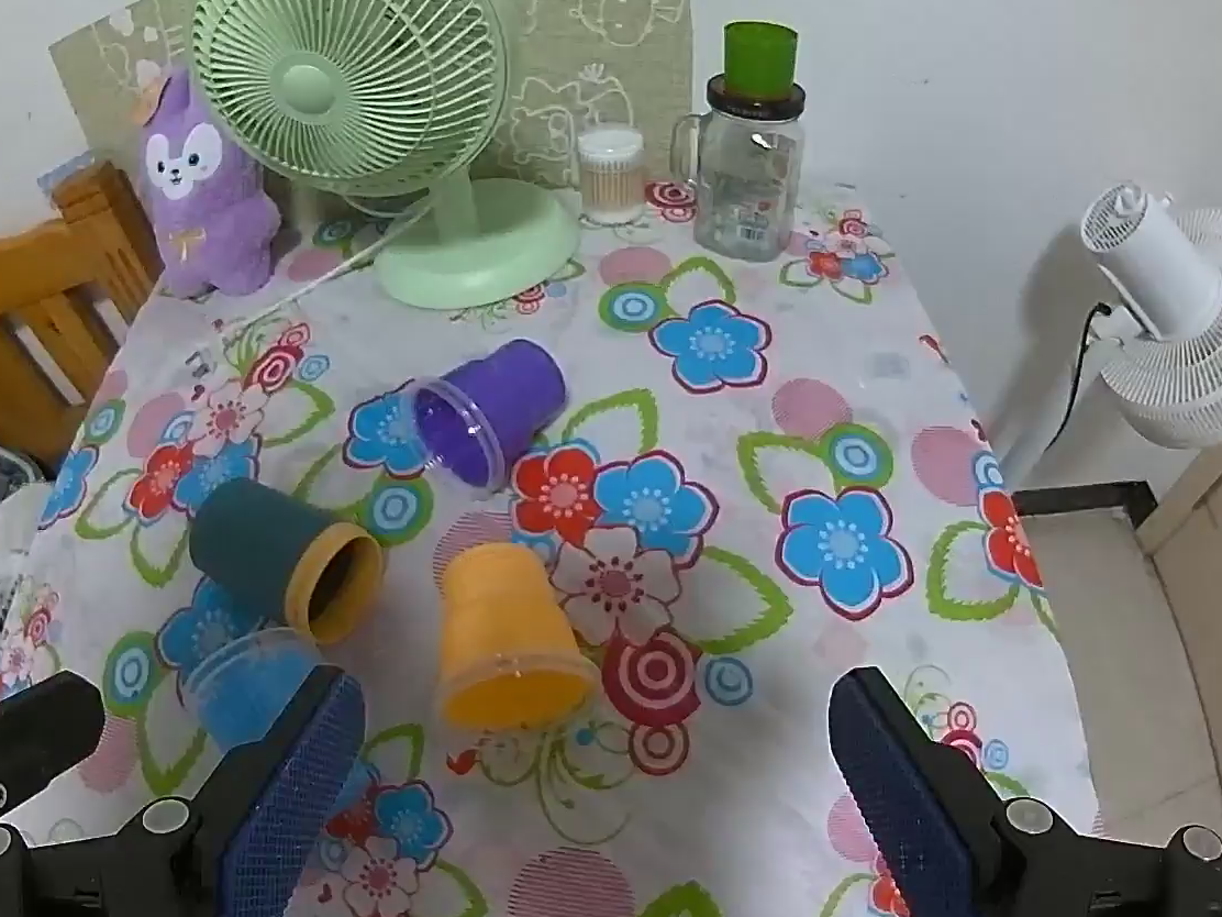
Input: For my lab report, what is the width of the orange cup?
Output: about 5.8 centimeters
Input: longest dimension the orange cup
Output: about 8.8 centimeters
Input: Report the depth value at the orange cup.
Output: about 26.2 centimeters
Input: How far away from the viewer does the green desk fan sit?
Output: about 27.5 centimeters
